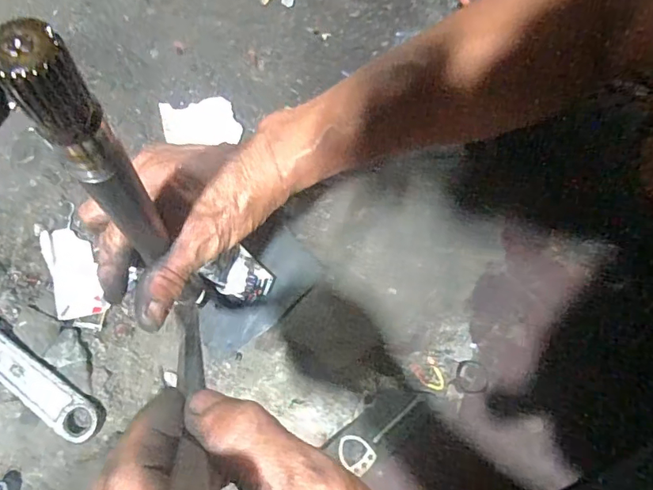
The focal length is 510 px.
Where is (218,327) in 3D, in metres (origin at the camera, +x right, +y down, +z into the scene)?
(-0.113, 0.085, 0.523)

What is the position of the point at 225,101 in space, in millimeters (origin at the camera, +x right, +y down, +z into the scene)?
(-128, -181, 618)

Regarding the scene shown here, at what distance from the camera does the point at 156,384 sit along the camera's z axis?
1.681 ft

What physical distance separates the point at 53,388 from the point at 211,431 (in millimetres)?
381

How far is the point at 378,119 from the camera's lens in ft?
0.983

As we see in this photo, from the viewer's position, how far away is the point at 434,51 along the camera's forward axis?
0.972ft

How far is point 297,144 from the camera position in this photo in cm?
30.1

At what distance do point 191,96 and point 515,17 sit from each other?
0.456 m

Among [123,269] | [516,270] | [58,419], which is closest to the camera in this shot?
[123,269]

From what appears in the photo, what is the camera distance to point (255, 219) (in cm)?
30.4

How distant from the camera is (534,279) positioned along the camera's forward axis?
53.6cm

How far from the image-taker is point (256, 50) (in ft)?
2.195

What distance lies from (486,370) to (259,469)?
1.238 ft

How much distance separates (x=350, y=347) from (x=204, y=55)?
0.429 metres

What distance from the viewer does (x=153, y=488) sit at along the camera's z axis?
0.156m

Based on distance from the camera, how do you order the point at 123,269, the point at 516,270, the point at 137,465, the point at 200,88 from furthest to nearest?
1. the point at 200,88
2. the point at 516,270
3. the point at 123,269
4. the point at 137,465

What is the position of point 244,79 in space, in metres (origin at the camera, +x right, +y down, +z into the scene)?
(-0.110, -0.220, 0.652)

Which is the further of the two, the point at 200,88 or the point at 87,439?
the point at 200,88

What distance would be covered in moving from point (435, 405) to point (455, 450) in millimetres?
38

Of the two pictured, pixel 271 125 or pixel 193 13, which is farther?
pixel 193 13

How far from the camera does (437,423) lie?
0.480 metres

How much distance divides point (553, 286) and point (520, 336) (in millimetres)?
62

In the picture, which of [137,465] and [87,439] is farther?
[87,439]
